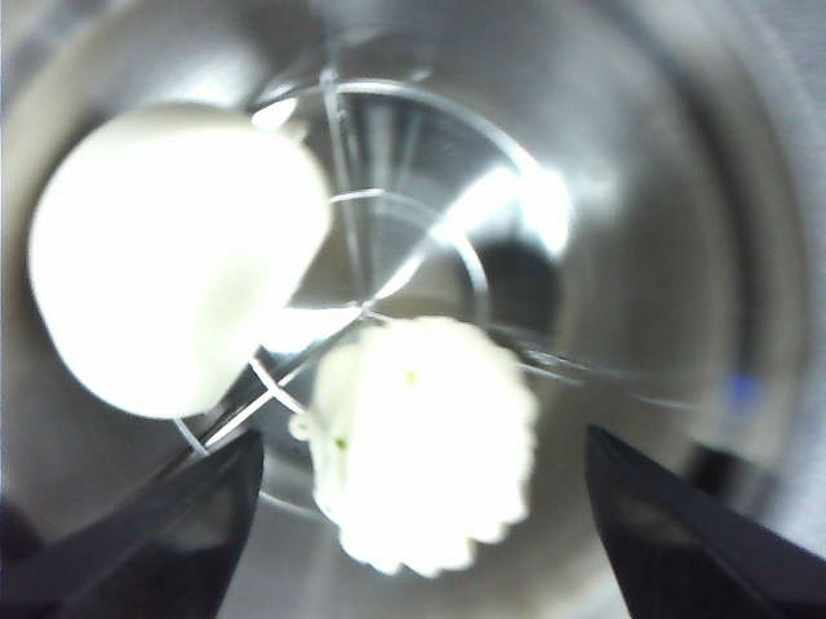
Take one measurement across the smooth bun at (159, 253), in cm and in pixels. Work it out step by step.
Physical size ≈ 6.6 cm
Edge pixels: (77, 378), (248, 121)
Size in pixels = √((248 − 77)² + (378 − 121)²) = 309 px
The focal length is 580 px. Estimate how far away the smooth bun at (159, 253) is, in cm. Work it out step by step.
Depth = focal length × physical size / size in pixels = 580 × 6.6 / 309 = 12.4 cm
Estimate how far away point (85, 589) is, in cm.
6.9
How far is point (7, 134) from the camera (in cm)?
12.6
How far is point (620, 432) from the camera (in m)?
0.204
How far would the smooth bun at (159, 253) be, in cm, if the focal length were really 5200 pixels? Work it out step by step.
Depth = focal length × physical size / size in pixels = 5200 × 6.6 / 309 = 111.1 cm
